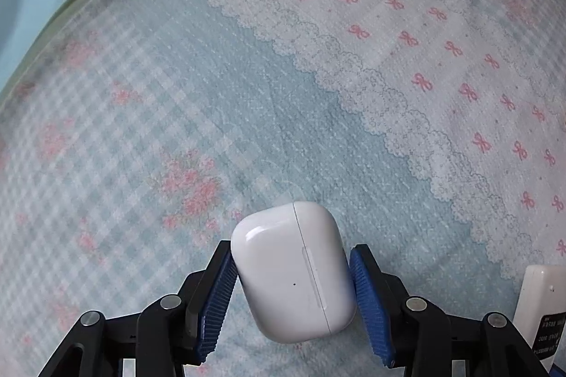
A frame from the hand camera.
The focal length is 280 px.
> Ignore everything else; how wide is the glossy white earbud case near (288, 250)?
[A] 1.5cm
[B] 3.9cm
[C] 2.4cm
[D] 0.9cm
[B]
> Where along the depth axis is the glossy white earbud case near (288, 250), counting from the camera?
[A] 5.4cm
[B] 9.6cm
[B]
